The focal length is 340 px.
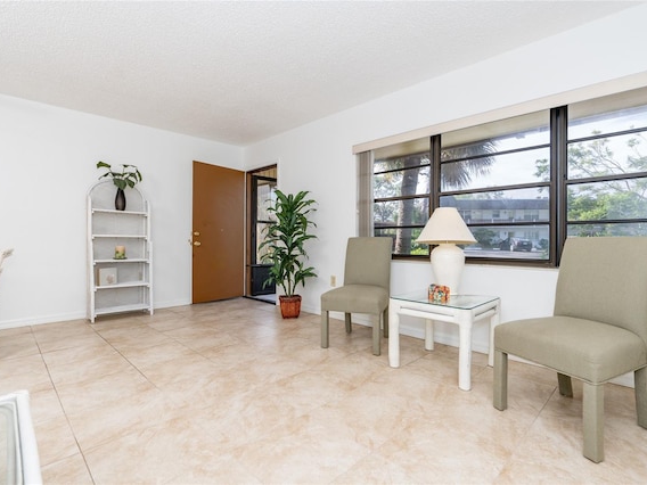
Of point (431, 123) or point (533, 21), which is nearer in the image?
point (533, 21)

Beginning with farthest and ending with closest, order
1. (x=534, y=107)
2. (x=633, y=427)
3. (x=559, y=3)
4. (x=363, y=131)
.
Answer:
(x=363, y=131) → (x=534, y=107) → (x=559, y=3) → (x=633, y=427)

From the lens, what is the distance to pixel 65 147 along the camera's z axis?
13.1 feet

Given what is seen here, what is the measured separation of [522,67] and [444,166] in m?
0.95

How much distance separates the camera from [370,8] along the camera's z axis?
85.6 inches

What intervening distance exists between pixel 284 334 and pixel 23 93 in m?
3.63

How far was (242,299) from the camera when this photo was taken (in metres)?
5.28

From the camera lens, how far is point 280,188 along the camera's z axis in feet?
15.5

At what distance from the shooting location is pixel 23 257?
376 cm

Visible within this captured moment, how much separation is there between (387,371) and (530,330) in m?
1.04

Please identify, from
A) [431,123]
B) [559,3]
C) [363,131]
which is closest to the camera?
[559,3]

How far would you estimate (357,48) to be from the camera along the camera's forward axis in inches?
103

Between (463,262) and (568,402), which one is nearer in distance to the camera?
(568,402)

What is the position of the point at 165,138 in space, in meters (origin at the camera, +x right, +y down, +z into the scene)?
(-2.15, -1.43, 4.73)

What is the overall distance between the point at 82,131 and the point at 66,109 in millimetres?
257

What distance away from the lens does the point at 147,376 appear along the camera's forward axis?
2.36 meters

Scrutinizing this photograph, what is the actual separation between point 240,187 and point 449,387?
14.2 feet

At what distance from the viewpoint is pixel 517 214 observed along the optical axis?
2.67 m

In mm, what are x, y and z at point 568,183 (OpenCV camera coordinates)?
(1786, -426, 2375)

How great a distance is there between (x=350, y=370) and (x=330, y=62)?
2.47 m

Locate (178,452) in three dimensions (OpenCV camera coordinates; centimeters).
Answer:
(-64, 93, 152)

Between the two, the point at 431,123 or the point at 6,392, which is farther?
the point at 431,123

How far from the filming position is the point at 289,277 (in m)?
4.20
